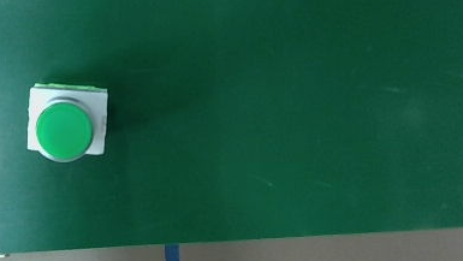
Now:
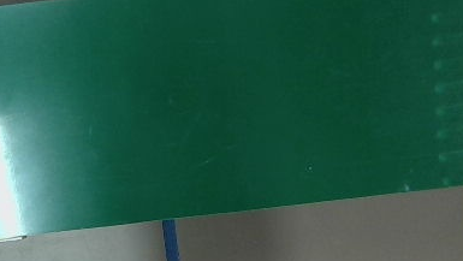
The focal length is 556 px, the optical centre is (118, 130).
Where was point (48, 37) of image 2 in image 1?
[53, 19]
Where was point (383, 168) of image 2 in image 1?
[430, 199]
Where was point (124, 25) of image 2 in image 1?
[145, 11]
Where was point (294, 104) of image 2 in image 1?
[337, 118]
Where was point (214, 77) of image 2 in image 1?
[247, 80]
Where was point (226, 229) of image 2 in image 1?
[236, 251]
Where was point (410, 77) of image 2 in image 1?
out of view
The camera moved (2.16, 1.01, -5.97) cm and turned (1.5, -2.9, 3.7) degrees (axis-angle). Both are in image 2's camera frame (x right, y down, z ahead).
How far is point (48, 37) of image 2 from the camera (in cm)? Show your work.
Match in image 1: (53, 19)
Lens distortion: small
Corrected for the turn = (53, 19) rotated by (-1.5, 2.9, -3.7) degrees = (75, 38)
Shift in x = 75 - 48 = 27 px
Pixels from centre = 75 - 118 = -43 px
Depth = (focal length · move right - pixels from centre · move ahead) / shift = (556 · 2.16 - (-43) · (-5.97)) / 27 = (1200.96 - 256.71) / 27 = 944.25 / 27 = 35.0 cm
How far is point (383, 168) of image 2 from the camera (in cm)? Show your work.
Match in image 1: (430, 199)
Lens distortion: small
Corrected for the turn = (430, 199) rotated by (-1.5, 2.9, -3.7) degrees = (474, 194)
Shift in x = 474 - 383 = 91 px
Pixels from centre = 474 - 118 = 356 px
Depth = (focal length · move right - pixels from centre · move ahead) / shift = (556 · 2.16 - 356 · (-5.97)) / 91 = (1200.96 - (-2125.32)) / 91 = 3326.28 / 91 = 36.6 cm
